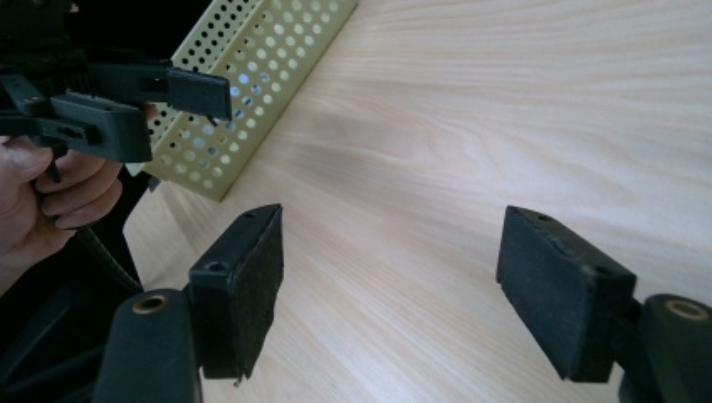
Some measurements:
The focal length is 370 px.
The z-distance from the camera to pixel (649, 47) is 17 cm.
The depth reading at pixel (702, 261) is 12 cm.
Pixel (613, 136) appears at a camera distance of 16 cm.
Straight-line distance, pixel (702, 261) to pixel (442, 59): 19 cm.
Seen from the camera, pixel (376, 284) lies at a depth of 21 cm.
